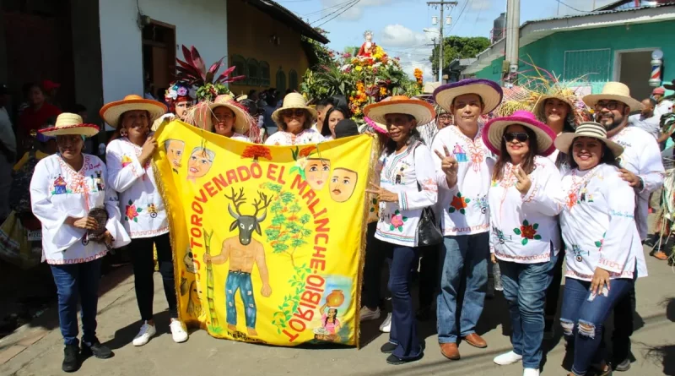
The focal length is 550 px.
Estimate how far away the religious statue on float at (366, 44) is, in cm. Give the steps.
Opposite edges: (370, 30), (360, 57)
Physical span ~ 36.3 cm
Span in the image = sqrt((370 - 360)**2 + (57 - 30)**2) = 29 px
Depth = focal length * physical span / span in the image = 550 * 36.3 / 29 = 688.4 cm
